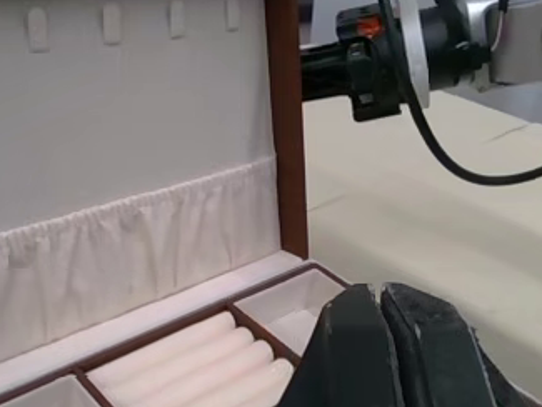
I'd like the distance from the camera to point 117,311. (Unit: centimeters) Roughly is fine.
Approx. 33 cm.
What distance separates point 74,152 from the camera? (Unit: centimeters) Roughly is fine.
Approx. 30 cm.
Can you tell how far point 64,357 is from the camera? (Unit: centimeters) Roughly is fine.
Approx. 30 cm.
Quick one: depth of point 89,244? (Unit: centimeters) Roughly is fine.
Approx. 31 cm.
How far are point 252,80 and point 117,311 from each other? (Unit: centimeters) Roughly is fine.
Approx. 14 cm.
